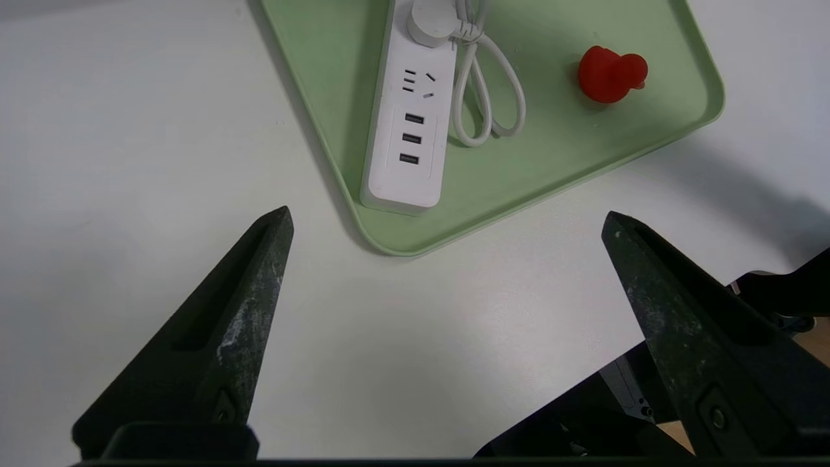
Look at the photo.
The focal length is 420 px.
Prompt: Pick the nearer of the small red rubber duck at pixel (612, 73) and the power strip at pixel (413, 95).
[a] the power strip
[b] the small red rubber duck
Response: a

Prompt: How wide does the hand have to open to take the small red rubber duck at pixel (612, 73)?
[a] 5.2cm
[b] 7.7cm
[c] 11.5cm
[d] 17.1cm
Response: a

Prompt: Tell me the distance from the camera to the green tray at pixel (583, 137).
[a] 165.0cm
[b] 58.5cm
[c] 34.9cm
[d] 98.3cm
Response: c

